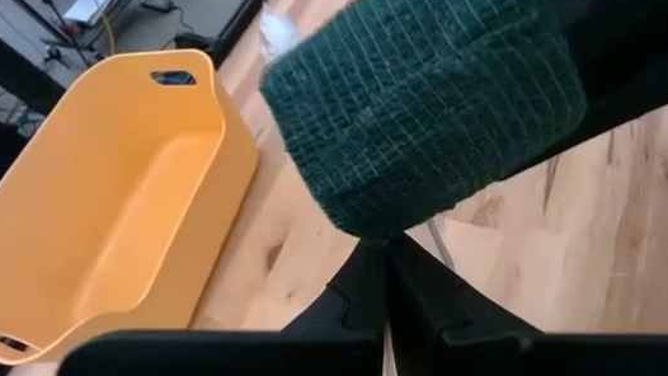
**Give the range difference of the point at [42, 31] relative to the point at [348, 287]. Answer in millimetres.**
~2577 mm.

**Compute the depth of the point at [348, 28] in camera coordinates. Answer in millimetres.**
~73 mm.

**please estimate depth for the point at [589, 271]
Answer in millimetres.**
~280 mm.

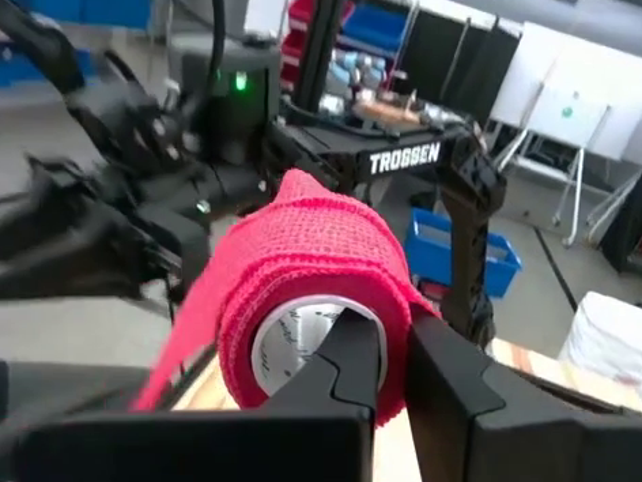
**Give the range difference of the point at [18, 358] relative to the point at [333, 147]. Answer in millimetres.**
~1279 mm.

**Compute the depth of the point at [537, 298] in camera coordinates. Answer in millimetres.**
~3123 mm.

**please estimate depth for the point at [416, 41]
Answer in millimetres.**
~3889 mm.

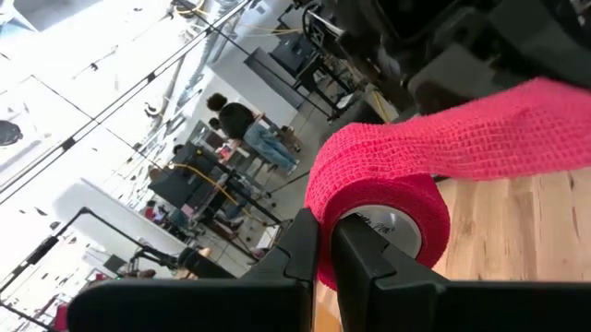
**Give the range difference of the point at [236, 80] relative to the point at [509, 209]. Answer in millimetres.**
~4788 mm.

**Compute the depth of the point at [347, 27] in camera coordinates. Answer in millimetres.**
~235 mm.

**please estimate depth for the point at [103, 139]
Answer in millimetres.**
~4144 mm.

